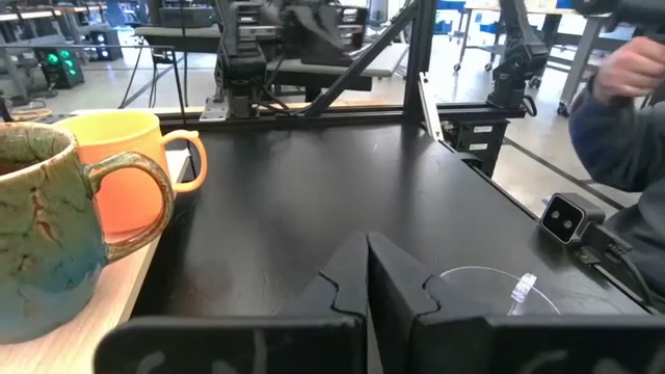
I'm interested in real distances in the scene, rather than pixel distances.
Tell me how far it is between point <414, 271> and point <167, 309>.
269 millimeters
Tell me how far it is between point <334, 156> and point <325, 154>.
16 millimeters
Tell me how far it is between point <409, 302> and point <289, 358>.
32 millimeters
